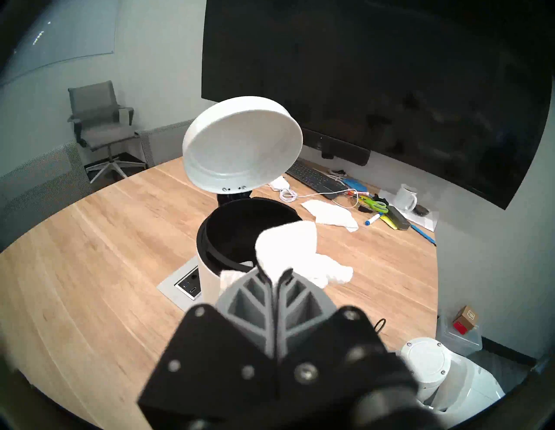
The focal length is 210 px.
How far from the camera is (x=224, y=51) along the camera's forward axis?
3.285ft

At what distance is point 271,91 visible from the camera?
98.8 cm

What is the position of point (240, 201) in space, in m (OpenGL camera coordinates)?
(-0.057, 0.021, -0.341)

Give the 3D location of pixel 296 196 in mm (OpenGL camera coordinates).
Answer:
(87, 72, -865)

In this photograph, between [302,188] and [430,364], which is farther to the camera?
[302,188]

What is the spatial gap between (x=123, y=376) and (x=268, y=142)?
1.561ft

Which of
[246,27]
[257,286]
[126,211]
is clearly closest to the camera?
[257,286]

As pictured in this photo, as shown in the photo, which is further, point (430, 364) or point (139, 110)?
point (139, 110)

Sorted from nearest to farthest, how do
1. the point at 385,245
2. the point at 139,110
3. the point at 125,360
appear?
the point at 125,360, the point at 385,245, the point at 139,110

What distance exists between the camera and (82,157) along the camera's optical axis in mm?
1897

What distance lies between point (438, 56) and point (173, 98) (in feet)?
5.542

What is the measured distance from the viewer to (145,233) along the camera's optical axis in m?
0.571

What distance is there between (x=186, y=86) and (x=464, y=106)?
64.44 inches

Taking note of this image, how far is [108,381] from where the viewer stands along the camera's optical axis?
0.278m

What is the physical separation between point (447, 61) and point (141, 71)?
2.138 m

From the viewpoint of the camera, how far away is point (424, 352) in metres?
0.250

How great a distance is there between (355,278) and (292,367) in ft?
1.901

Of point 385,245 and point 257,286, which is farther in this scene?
point 385,245

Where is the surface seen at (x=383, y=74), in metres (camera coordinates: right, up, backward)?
(0.410, 0.531, -0.725)

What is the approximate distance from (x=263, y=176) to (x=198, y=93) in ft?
4.487

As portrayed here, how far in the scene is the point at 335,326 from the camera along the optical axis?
0.069 meters

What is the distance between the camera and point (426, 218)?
2.941 feet

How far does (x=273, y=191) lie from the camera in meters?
0.871
